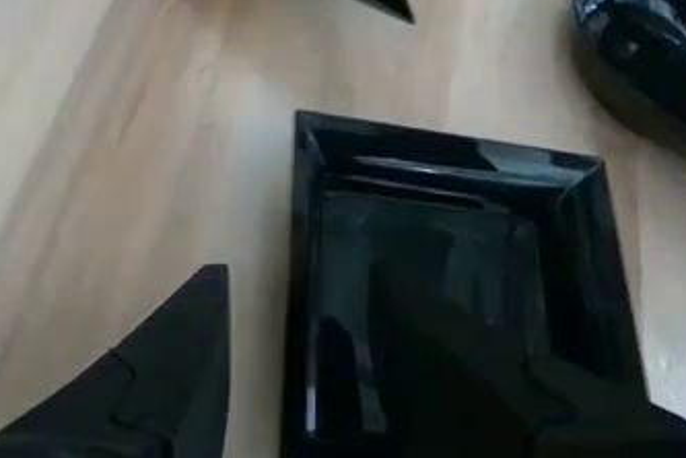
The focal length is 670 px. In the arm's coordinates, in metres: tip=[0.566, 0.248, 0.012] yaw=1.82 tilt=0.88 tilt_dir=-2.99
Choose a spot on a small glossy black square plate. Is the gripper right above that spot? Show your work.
Small glossy black square plate: at (489, 209)
Going straight down, the gripper lands at: (312, 307)
Gap right in the image ≈ 0.038 m
Gap up in the image ≈ 0.023 m
Image right, in the arm's axes = (cos(yaw), sin(yaw)) = (cos(1.82), sin(1.82)) = (-0.247, 0.969)
Image up, in the arm's axes = (-sin(yaw), cos(yaw)) = (-0.969, -0.247)
Move = gap right · image right + gap up · image up = 0.038 · (-0.247, 0.969) + 0.023 · (-0.969, -0.247) = (-0.032, 0.031) m
Goal = tip + move = (0.566, 0.248) + (-0.032, 0.031) = (0.534, 0.279) m
Length of the move = √((-0.032)² + 0.031²) = 0.045 m
Lined up (within 0.02 m)? 0.045 ≥ 0.02, so no
